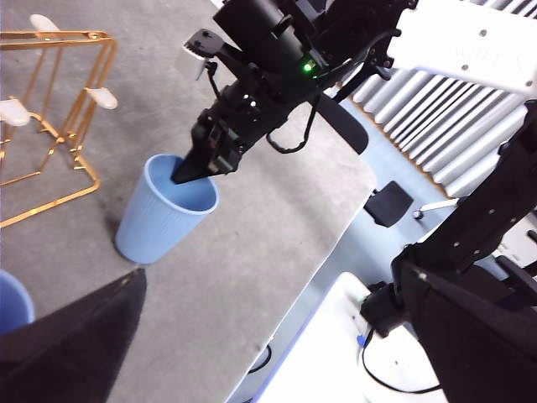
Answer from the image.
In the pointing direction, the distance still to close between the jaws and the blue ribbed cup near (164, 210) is 216 millimeters.
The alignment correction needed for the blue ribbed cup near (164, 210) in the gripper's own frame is 103 millimeters left and 60 millimeters down.
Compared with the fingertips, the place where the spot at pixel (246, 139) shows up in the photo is higher.
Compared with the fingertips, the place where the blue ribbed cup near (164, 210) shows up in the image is higher.
